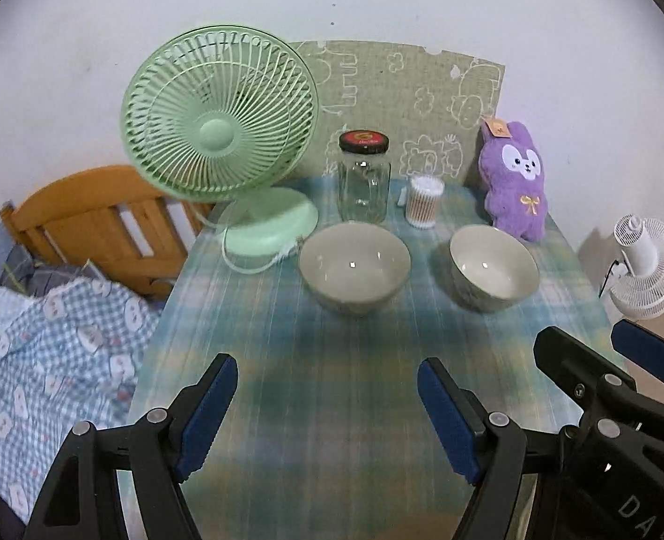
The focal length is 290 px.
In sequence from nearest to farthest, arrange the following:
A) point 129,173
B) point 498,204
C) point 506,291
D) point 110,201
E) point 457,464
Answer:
point 457,464 < point 506,291 < point 498,204 < point 129,173 < point 110,201

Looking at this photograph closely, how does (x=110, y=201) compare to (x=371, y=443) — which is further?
(x=110, y=201)

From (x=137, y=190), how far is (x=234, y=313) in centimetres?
41.5

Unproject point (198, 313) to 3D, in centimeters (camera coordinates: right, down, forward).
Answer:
(-17.5, 5.6, 34.8)

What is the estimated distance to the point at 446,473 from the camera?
0.692 feet

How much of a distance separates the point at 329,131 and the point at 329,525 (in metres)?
0.557

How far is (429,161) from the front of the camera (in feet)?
1.661

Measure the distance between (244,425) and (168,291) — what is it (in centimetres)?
66.2

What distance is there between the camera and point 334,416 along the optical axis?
0.260 metres

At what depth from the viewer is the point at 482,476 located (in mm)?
52

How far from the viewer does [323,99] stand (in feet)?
1.405

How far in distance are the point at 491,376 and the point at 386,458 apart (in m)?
0.152

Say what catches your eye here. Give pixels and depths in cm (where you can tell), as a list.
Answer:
- bench [345, 405]: 26.8 cm
- green fan [219, 115]: 22.7 cm
- purple plush toy [514, 184]: 39.3 cm
- glass jar [365, 184]
- cotton swab cup [425, 201]: 41.7 cm

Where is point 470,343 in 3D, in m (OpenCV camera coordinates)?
(0.166, 0.087, 0.308)

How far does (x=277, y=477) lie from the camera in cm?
21.6

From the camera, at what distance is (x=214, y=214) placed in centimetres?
50.0

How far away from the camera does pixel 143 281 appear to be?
744 mm

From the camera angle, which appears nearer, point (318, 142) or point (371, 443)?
point (371, 443)
